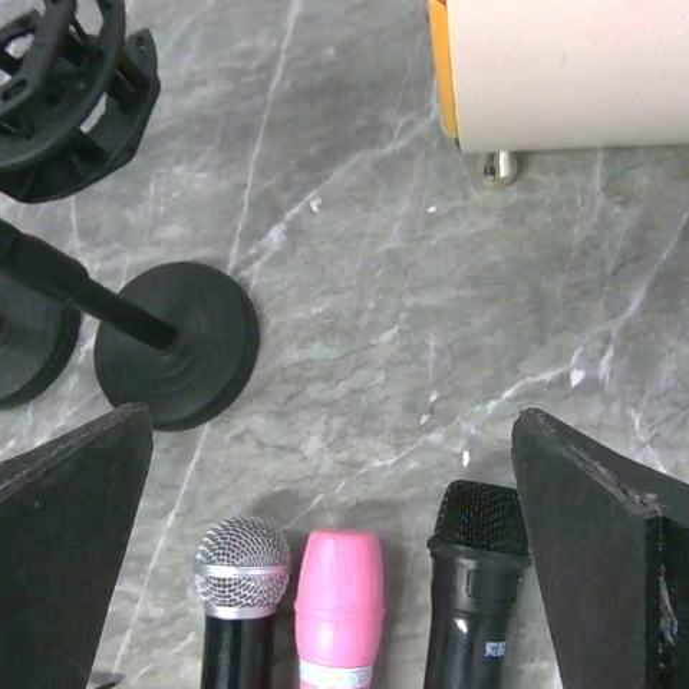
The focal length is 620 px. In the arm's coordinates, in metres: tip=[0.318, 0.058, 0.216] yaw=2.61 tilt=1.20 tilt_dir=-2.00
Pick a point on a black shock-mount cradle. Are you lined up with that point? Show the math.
Black shock-mount cradle: at (3, 129)
Spot straight below the gripper: (444, 490)
Gap right in the image ~ -0.126 m
Gap up in the image ~ 0.112 m
Image right, in the arm's axes = (cos(yaw), sin(yaw)) = (cos(2.61), sin(2.61)) = (-0.862, 0.507)
Image up, in the arm's axes = (-sin(yaw), cos(yaw)) = (-0.507, -0.862)
Move = gap right * image right + gap up * image up = -0.126 * (-0.862, 0.507) + 0.112 * (-0.507, -0.862) = (0.052, -0.160) m
Goal = tip + move = (0.318, 0.058) + (0.052, -0.160) = (0.370, -0.102) m
Distance to move = sqrt(0.052**2 + (-0.160)**2) = 0.168 m
Lined up (within 0.02 m)? 0.168 >= 0.02, so no
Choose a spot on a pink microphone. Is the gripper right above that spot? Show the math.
Pink microphone: at (338, 603)
Spot straight below the gripper: (444, 490)
Gap right in the image ~ -0.046 m
Gap up in the image ~ -0.055 m
Image right, in the arm's axes = (cos(yaw), sin(yaw)) = (cos(2.61), sin(2.61)) = (-0.862, 0.507)
Image up, in the arm's axes = (-sin(yaw), cos(yaw)) = (-0.507, -0.862)
Move = gap right * image right + gap up * image up = -0.046 * (-0.862, 0.507) + (-0.055) * (-0.507, -0.862) = (0.068, 0.024) m
Goal = tip + move = (0.318, 0.058) + (0.068, 0.024) = (0.386, 0.082) m
Distance to move = sqrt(0.068**2 + 0.024**2) = 0.072 m
Lined up (within 0.02 m)? 0.072 >= 0.02, so no
